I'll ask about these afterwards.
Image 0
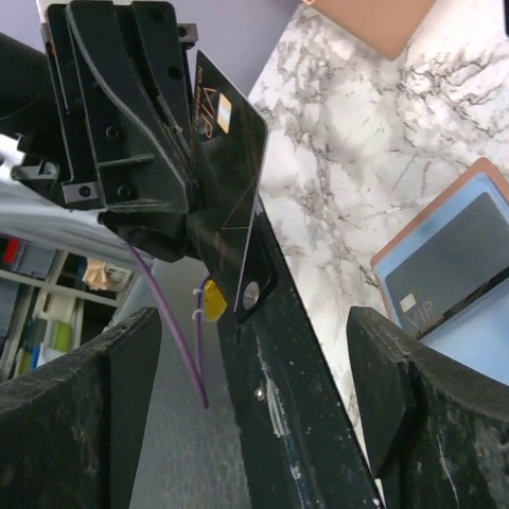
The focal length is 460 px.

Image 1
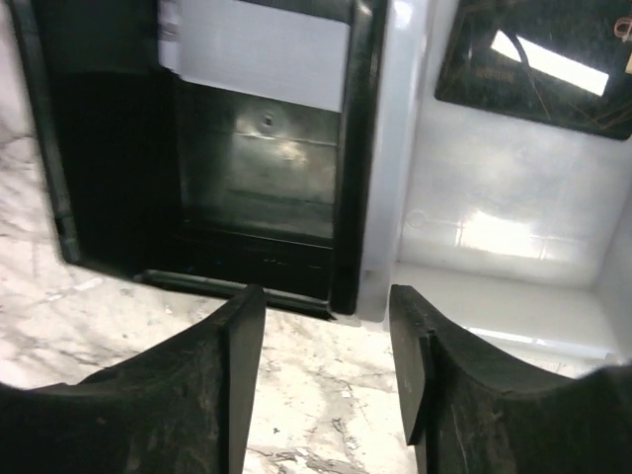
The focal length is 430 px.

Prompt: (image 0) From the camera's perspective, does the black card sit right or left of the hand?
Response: right

